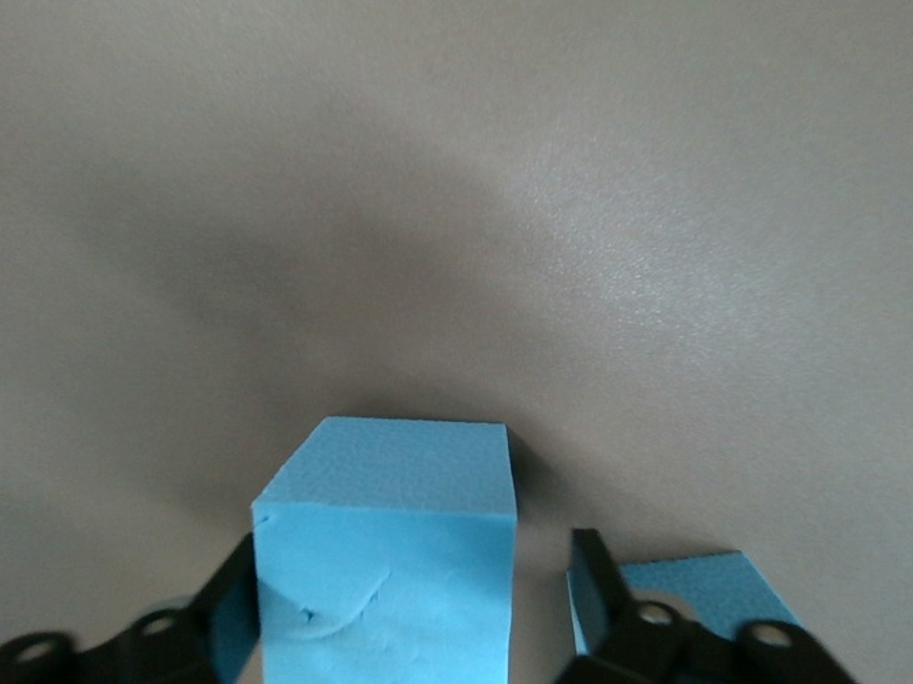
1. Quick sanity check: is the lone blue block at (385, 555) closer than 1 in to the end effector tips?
No
